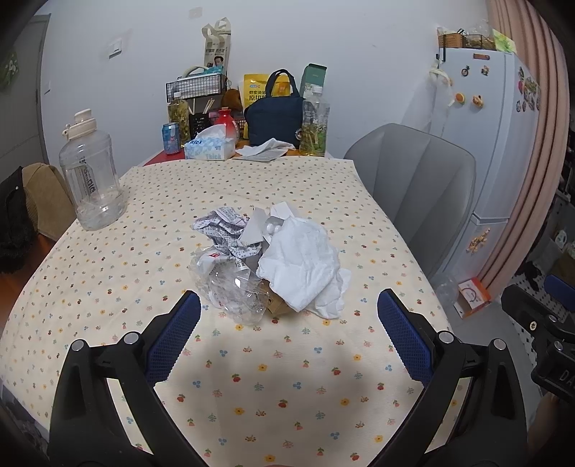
Q1. So which is further, the point at <306, 247> or the point at <138, 83>?
A: the point at <138, 83>
B: the point at <306, 247>
A1. A

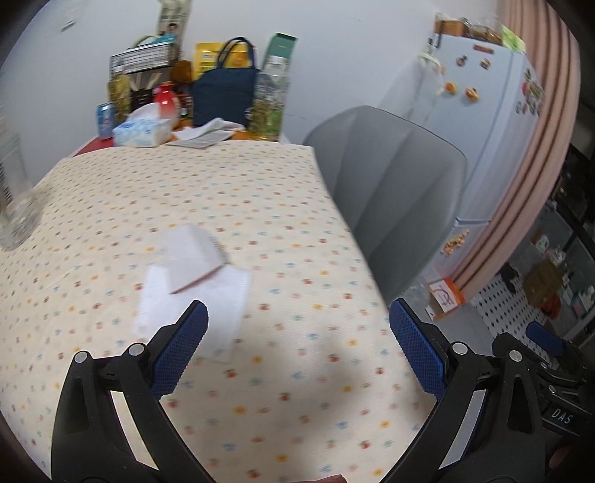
Q2. So which is further, the point at <203, 166> or the point at <364, 408>?
A: the point at <203, 166>
B: the point at <364, 408>
A2. A

